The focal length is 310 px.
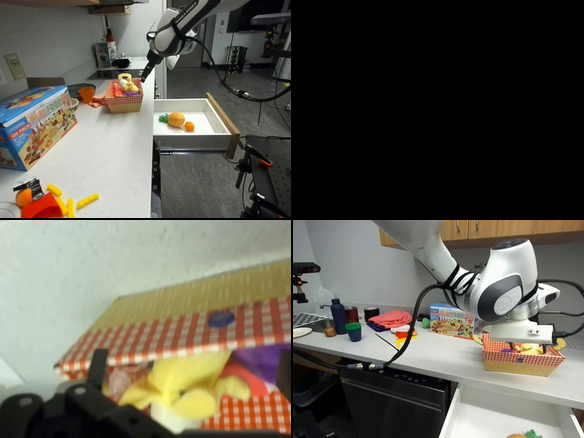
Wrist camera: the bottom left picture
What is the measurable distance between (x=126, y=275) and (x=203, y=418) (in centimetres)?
14.6

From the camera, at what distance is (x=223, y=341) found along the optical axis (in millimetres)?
192

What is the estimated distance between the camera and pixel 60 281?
1.051 ft

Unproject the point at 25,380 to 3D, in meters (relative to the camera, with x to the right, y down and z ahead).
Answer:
(-0.191, 0.083, 0.493)

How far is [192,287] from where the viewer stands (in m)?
0.27

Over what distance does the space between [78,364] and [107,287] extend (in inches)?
4.14

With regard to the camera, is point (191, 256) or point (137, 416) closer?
point (137, 416)

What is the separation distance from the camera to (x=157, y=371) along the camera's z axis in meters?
0.26

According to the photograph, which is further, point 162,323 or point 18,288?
point 18,288

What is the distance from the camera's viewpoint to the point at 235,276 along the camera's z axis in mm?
261

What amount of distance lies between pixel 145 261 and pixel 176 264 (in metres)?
0.03

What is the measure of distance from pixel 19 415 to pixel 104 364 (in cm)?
4.7

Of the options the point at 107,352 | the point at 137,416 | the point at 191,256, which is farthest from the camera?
the point at 191,256

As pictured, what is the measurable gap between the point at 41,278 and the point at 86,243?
74 millimetres

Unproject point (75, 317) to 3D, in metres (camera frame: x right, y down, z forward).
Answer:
(-0.082, -0.014, 0.359)

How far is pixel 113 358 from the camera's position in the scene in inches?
8.87

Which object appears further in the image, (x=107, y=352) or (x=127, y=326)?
(x=127, y=326)

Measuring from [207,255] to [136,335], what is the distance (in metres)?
0.10

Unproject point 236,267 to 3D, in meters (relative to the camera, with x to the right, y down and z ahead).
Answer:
(0.078, -0.053, 0.272)

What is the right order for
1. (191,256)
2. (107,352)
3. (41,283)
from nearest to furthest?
(107,352), (191,256), (41,283)

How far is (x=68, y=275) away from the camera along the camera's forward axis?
31.3 cm

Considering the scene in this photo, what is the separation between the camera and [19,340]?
41.4 cm

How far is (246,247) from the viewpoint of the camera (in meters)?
0.26
